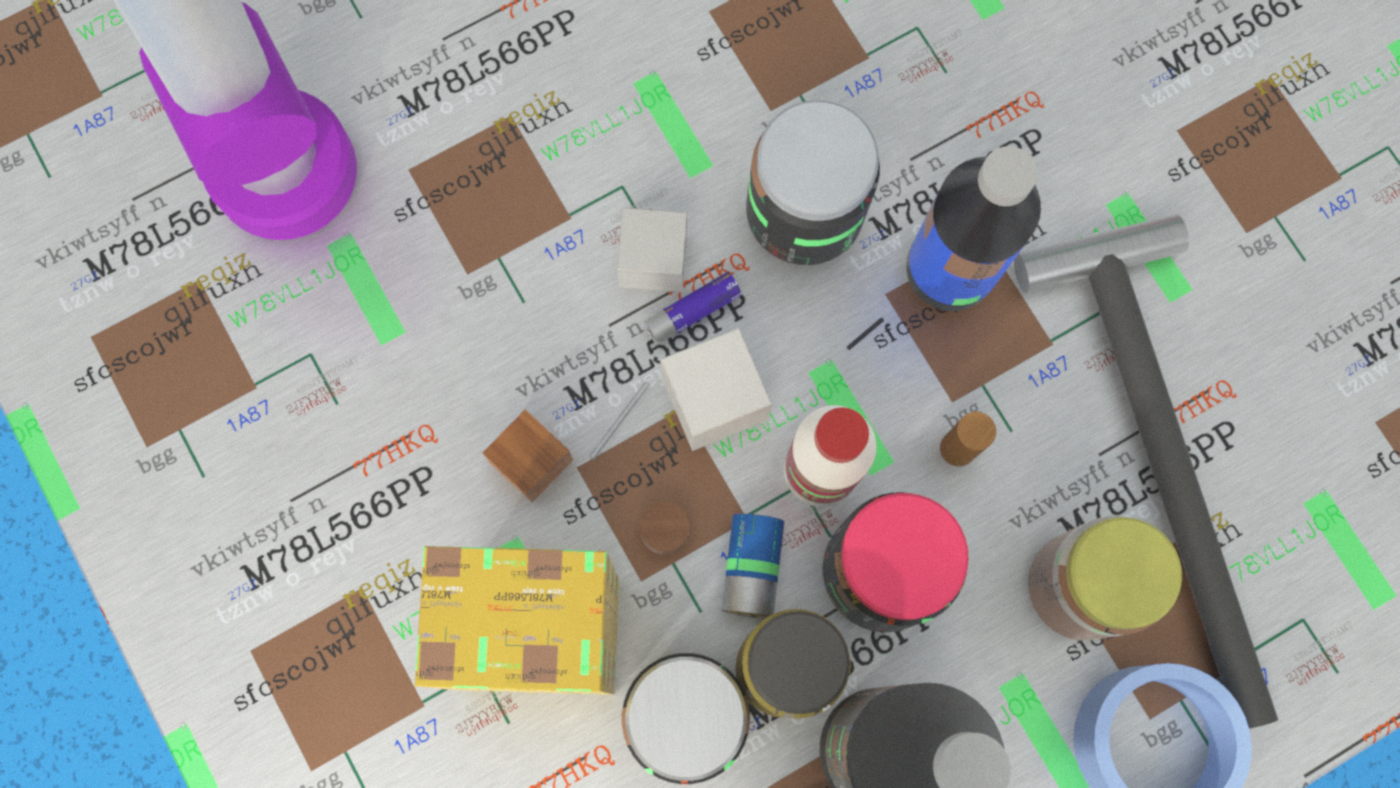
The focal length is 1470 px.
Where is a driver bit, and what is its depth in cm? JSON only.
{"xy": [619, 420], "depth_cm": 95.5}
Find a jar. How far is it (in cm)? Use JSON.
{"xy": [812, 182], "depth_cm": 88.8}
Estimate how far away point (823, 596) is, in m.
0.94
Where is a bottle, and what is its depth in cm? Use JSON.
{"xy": [829, 455], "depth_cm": 82.5}
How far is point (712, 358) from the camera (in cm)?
91.4
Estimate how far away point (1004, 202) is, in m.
0.81
